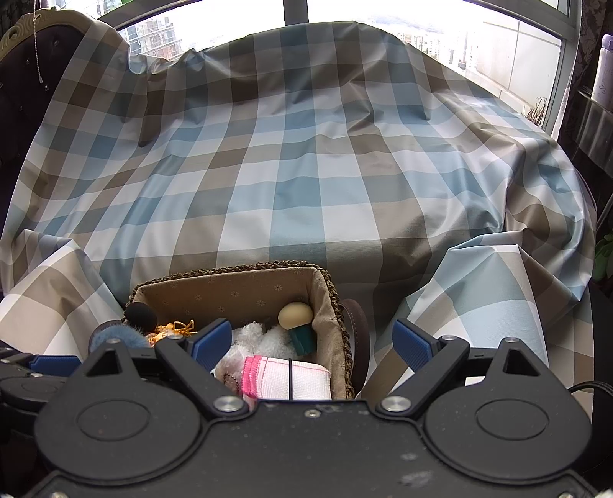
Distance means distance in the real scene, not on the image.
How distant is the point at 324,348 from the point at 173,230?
0.819 feet

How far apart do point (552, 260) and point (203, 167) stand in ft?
1.901

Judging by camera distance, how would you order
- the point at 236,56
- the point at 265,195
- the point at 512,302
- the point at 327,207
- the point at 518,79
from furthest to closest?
the point at 518,79
the point at 236,56
the point at 265,195
the point at 327,207
the point at 512,302

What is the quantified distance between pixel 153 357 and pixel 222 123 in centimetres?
59.5

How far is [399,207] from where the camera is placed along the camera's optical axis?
349 mm

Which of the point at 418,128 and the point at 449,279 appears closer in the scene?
the point at 449,279

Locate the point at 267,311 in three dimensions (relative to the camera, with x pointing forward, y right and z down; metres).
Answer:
(0.325, -0.052, 0.068)

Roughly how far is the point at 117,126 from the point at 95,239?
382 mm

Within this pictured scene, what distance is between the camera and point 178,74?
0.544 meters

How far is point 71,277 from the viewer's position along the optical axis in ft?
0.788

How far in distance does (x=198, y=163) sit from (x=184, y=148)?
8.8cm

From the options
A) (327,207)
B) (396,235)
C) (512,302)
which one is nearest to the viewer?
(512,302)

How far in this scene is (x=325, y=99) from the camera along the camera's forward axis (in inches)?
22.02

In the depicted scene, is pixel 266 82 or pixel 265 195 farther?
pixel 266 82

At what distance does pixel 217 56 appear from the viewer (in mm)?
545

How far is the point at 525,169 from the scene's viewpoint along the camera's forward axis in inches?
14.45

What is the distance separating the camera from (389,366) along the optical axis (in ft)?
0.777

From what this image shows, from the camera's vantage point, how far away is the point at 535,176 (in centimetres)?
37.7

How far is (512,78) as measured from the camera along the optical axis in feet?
6.635

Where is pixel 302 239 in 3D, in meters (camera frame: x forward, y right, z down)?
(0.326, -0.011, -0.015)

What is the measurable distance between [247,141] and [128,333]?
41.7 centimetres

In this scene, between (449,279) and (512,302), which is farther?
(449,279)

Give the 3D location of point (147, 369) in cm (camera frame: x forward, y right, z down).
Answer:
(7.9, -5.6, 3.9)
